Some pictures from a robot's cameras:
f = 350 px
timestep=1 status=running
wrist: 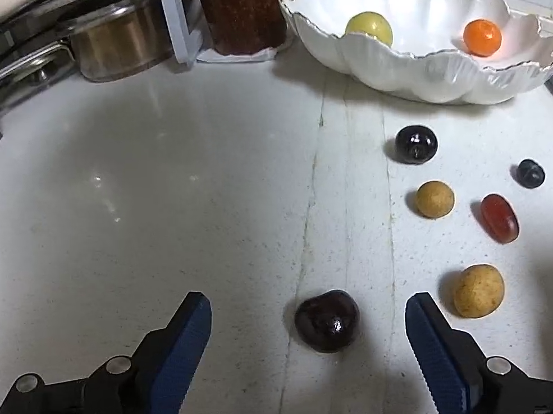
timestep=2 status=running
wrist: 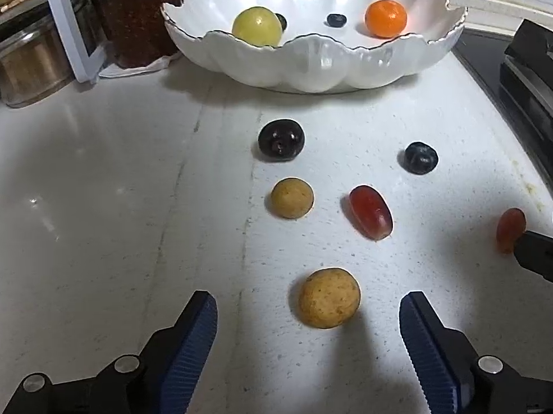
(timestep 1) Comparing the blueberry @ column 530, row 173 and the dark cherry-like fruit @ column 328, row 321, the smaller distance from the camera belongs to the dark cherry-like fruit.
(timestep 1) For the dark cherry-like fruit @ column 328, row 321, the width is 28 millimeters.
